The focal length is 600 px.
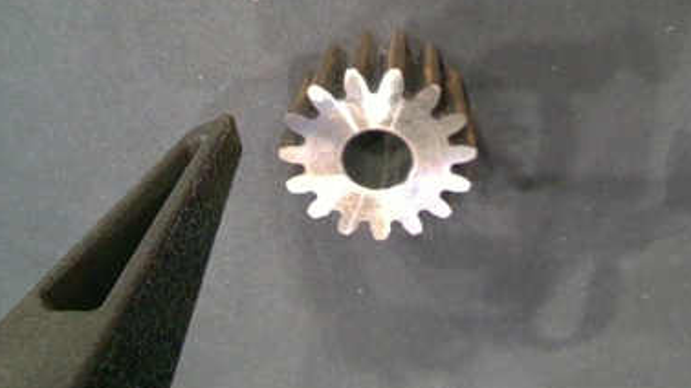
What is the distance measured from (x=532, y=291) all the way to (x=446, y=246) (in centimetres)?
3.2

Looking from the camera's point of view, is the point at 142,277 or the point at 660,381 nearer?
the point at 142,277

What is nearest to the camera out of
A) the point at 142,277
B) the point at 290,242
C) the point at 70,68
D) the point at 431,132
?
the point at 142,277

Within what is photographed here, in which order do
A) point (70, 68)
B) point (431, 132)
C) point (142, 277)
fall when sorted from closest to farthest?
point (142, 277) → point (431, 132) → point (70, 68)

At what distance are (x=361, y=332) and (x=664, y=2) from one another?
0.423 feet

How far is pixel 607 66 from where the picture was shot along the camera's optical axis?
13.5 cm

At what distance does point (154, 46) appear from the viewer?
0.146 meters

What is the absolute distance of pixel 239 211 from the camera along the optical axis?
0.171 meters

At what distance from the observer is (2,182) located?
0.569 ft

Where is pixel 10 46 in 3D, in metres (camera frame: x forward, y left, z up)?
(0.150, 0.080, 0.036)

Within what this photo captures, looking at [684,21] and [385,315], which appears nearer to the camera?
[684,21]

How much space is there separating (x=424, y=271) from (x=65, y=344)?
0.115 m

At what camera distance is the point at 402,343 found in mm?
194

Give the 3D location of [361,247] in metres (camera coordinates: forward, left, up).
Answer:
(0.174, -0.005, -0.015)

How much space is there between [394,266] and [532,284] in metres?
0.042

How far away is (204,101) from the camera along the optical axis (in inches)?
6.01

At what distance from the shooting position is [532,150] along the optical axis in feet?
0.493

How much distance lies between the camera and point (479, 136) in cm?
14.9

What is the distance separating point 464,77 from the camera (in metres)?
0.141

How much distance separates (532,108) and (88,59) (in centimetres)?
10.9

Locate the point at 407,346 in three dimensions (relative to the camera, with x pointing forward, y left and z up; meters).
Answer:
(0.194, -0.021, -0.049)

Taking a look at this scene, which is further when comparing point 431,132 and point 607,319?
point 607,319

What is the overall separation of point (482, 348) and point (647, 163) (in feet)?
0.263
